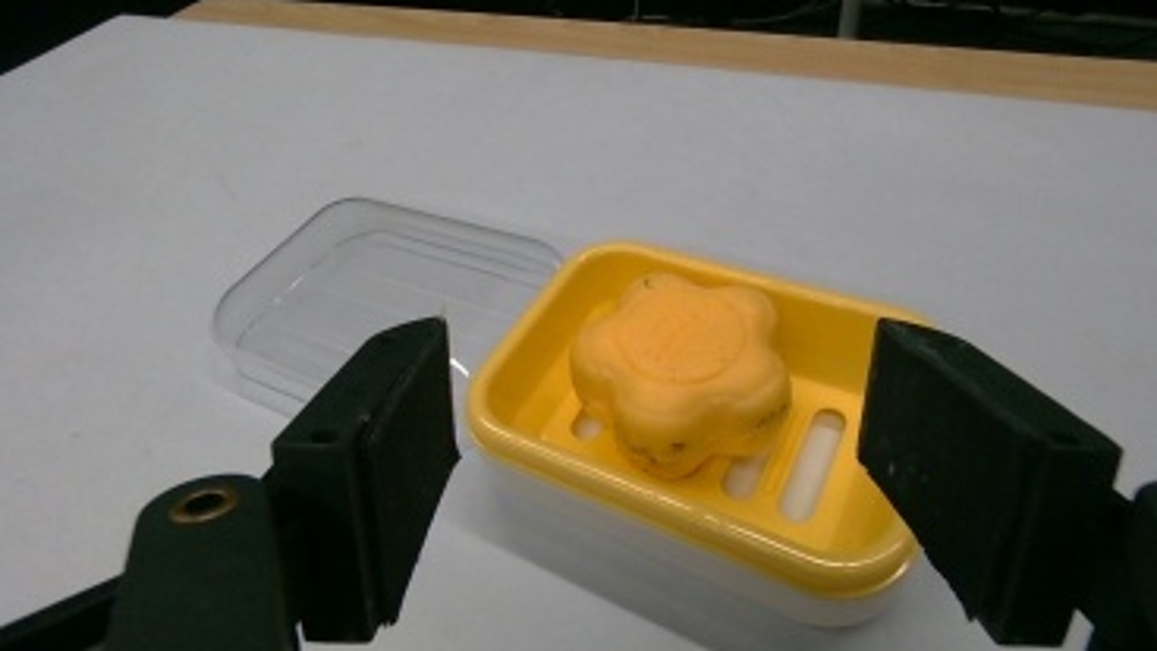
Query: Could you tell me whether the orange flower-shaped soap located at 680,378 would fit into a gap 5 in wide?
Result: yep
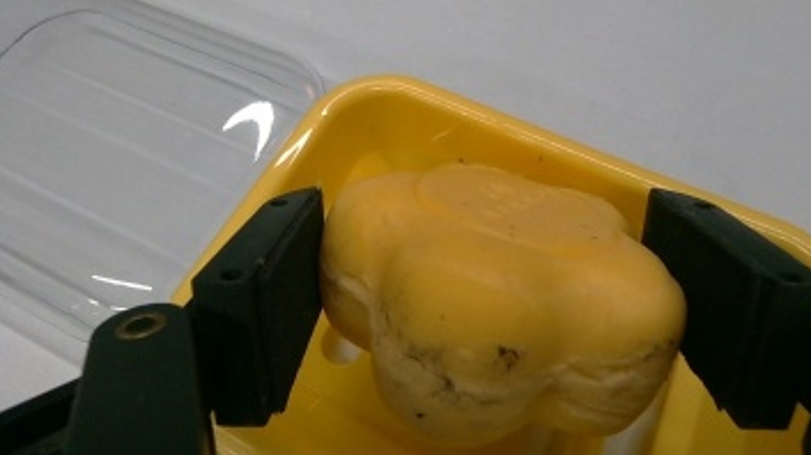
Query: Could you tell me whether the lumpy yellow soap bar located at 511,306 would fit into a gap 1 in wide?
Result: nope
